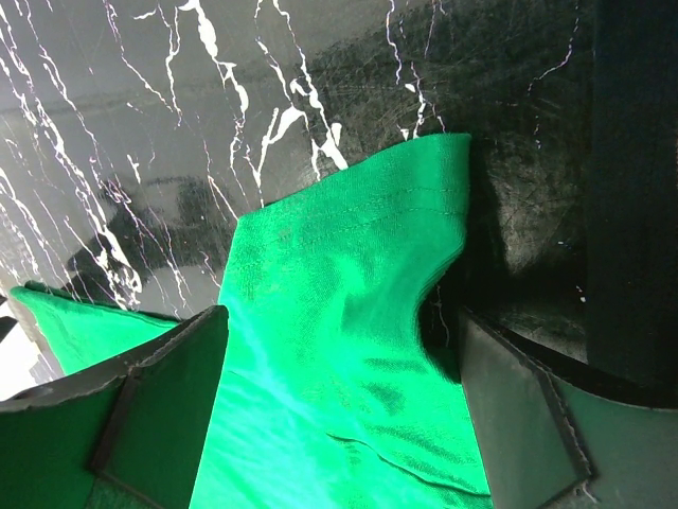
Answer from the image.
the surface at (255, 127) → the surface at (301, 155) length (centimetres)	2.4
depth of the surface at (255, 127) (centimetres)	16.7
the surface at (88, 455) camera distance (centimetres)	6.8
viewer distance to the surface at (301, 155) (centimetres)	16.0
the surface at (102, 158) or the surface at (176, 85) farther away	surface at (102, 158)
the surface at (278, 188) camera range (centimetres)	17.5
range to the surface at (336, 378) (centimetres)	19.3
